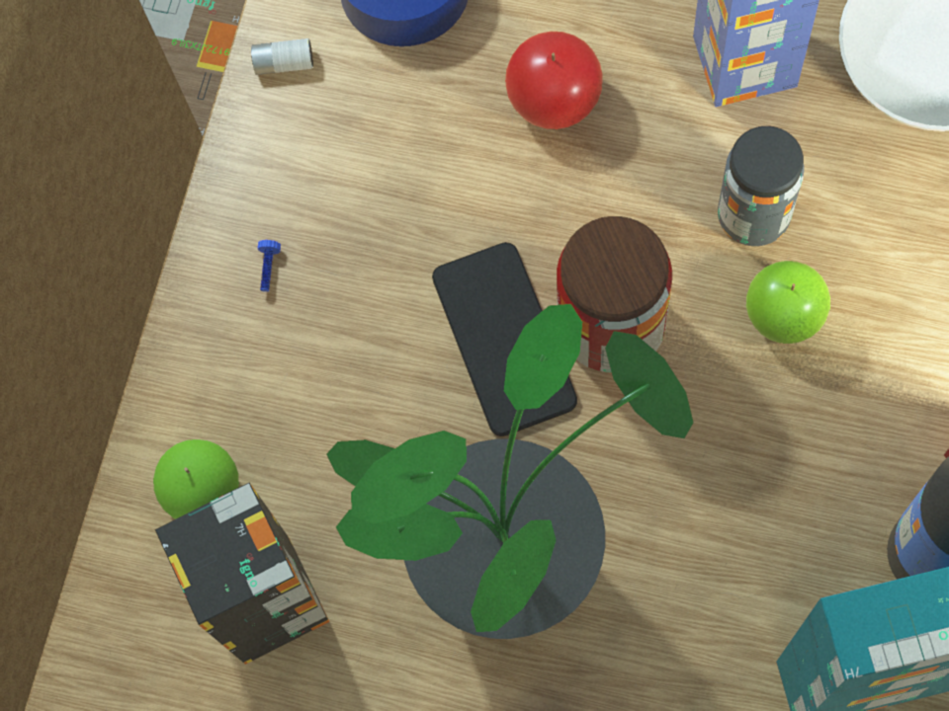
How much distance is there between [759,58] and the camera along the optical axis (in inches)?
59.43

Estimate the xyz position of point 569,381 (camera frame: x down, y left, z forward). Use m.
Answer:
(0.021, -0.077, 1.506)

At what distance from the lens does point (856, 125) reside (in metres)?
1.57

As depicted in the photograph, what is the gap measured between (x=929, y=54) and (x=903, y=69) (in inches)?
1.06

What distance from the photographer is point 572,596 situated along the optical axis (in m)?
1.33

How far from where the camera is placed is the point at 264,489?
4.923ft

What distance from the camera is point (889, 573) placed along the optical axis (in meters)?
1.45

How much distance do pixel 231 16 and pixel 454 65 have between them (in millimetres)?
990

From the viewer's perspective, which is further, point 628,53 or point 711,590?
point 628,53

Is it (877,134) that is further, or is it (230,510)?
(877,134)

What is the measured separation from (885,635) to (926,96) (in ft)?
1.90

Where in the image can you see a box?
[241,575]

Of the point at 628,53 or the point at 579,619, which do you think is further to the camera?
the point at 628,53

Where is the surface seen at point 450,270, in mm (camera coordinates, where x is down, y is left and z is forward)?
(-71, 20, 1540)

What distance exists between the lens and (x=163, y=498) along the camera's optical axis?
4.761 feet

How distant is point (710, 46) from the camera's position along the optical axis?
1534mm

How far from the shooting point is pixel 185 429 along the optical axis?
152.0cm

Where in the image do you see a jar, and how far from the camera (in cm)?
[615, 284], 139.2 cm

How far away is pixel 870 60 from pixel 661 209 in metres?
0.22
